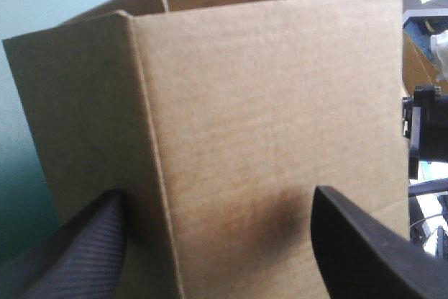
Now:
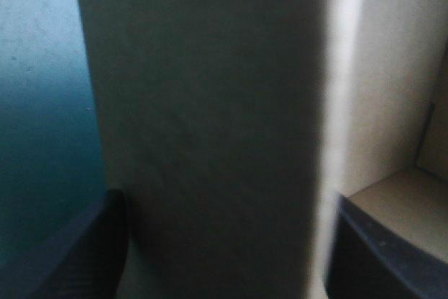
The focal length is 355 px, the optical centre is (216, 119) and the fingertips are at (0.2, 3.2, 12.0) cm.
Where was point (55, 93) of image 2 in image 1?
[15, 177]
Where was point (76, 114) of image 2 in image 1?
[37, 189]
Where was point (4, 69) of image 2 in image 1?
out of view
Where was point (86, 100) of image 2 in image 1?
[42, 176]
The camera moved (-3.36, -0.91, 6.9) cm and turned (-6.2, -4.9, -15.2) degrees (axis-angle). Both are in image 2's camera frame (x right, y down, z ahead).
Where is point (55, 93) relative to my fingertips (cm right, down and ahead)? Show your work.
In image 1: (15, 177)
Lens distortion: small
Without the rotation = (15, 177) rotated by (6.2, 4.9, 15.2) degrees = (51, 89)
Disparity in x = 51 − 55 = -4 px, too small to triangulate
Depth ≈ 24.7 cm
Right of the camera = (x − centre x) × depth ÷ focal length = (55 − 216) × 24.7 ÷ 355 = -11.2 cm
Down from the camera = (y − centre y) × depth ÷ focal length = (93 − 119) × 24.7 ÷ 355 = -1.8 cm
From the fingertips = (right, down, depth) − fingertips = (-11.2, -1.8, 24.7) − (0.2, 3.2, 12.0) = (-11.4, -5.0, 12.7) cm
Would closing now pinch that exact spot? no
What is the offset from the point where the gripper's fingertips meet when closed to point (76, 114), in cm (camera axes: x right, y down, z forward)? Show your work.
In image 1: (37, 189)
Lens distortion: small
Without the rotation = (37, 189) rotated by (6.2, 4.9, 15.2) degrees = (68, 105)
Disparity in y = 105 − 114 = -9 px, too small to triangulate
Depth ≈ 25.6 cm
Right of the camera = (x − centre x) × depth ÷ focal length = (76 − 216) × 25.6 ÷ 355 = -10.1 cm
Down from the camera = (y − centre y) × depth ÷ focal length = (114 − 119) × 25.6 ÷ 355 = -0.4 cm
From the fingertips = (right, down, depth) − fingertips = (-10.1, -0.4, 25.6) − (0.2, 3.2, 12.0) = (-10.3, -3.6, 13.6) cm
Would closing now pinch that exact spot? no
